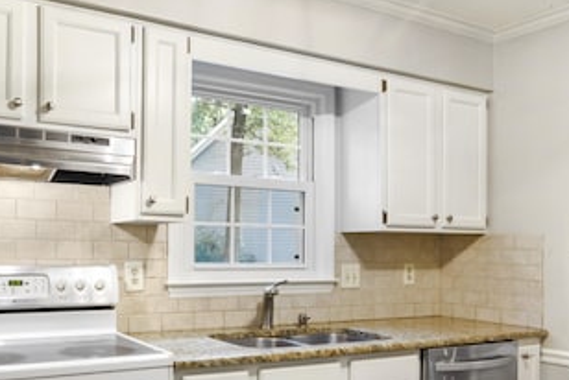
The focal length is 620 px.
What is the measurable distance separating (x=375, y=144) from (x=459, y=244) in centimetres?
92

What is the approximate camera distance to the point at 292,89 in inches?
128

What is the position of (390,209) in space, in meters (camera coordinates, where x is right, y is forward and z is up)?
(0.51, 3.12, -0.10)

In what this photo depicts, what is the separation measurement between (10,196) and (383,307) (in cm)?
205

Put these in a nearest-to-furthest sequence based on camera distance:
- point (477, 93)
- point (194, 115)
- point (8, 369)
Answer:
point (8, 369)
point (194, 115)
point (477, 93)

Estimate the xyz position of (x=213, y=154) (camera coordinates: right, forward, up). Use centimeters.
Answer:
(-35, 303, 17)

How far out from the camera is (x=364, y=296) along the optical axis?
11.1 ft

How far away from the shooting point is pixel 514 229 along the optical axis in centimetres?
340

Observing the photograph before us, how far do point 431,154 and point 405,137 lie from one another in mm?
190

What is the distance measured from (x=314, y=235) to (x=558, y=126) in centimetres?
131

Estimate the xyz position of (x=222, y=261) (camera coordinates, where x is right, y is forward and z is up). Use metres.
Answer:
(-0.30, 2.98, -0.35)

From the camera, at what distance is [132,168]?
2.27 m

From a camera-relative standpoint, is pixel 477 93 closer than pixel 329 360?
No

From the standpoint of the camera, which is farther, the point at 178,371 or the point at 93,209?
the point at 93,209

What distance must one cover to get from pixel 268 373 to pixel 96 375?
0.67 m

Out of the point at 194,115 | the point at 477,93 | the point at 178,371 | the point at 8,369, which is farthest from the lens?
the point at 477,93

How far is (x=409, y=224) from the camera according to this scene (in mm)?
3176

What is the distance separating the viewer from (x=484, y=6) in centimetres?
322

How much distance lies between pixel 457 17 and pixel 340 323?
1655mm

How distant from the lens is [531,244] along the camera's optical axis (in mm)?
3315

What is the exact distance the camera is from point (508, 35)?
11.6ft

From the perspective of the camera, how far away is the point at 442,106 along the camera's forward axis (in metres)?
3.37

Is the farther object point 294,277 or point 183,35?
point 294,277
